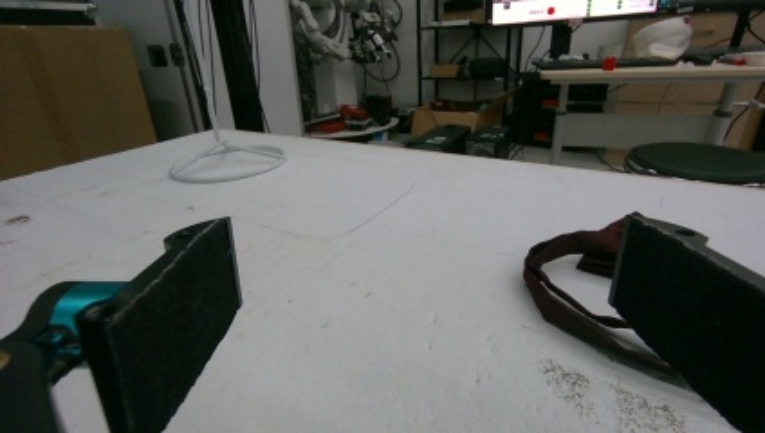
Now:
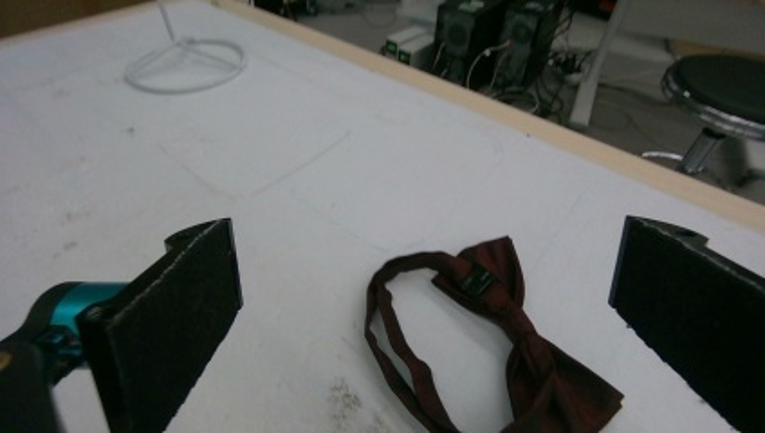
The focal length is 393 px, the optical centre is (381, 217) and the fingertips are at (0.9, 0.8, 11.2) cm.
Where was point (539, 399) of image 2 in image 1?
out of view
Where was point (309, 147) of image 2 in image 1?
[382, 198]
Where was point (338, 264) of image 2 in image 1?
[471, 269]
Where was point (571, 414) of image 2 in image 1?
out of view
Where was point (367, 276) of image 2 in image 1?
[509, 274]
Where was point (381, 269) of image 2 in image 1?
[528, 255]
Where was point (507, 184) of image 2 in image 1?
[588, 198]
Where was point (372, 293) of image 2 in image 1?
[531, 273]
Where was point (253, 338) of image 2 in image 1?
[417, 341]
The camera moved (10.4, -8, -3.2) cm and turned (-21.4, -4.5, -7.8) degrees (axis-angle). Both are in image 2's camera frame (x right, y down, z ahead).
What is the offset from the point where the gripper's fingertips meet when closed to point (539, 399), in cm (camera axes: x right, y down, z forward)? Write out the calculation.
Same point in image 1: out of view, so can't triangulate
Depth by eye: about 18.8 cm
Right of the camera = (x - centre x) * depth / focal length = (539 - 381) * 18.8 / 393 = 7.6 cm
Down from the camera = (y - centre y) * depth / focal length = (399 - 217) * 18.8 / 393 = 8.7 cm
Offset = (right, down, depth) - fingertips = (7.6, 8.7, 18.8) - (0.9, 0.8, 11.2) = (6.7, 7.9, 7.6) cm
Would closing now pinch that exact spot? no
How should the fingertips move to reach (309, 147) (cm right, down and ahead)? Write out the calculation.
Same point in image 1: (382, 198)
Lens distortion: small
With the camera's turn undone = (382, 198) rotated by (21.4, 4.5, 7.8) degrees = (428, 43)
Disparity in x = 428 - 309 = 119 px
Pixels from centre = 428 - 381 = 47 px
Depth = (focal length * move right - pixels from centre * move ahead) / disparity = (393 * 10.4 - 47 * (-3.2)) / 119 = (4087.2 - (-150.4)) / 119 = 4237.6 / 119 = 35.6 cm
Right of the camera = (x - centre x) * depth / focal length = (309 - 381) * 35.6 / 393 = -6.5 cm
Down from the camera = (y - centre y) * depth / focal length = (147 - 217) * 35.6 / 393 = -6.3 cm
Offset = (right, down, depth) - fingertips = (-6.5, -6.3, 35.6) - (0.9, 0.8, 11.2) = (-7.4, -7.1, 24.4) cm
Would closing now pinch that exact spot? no
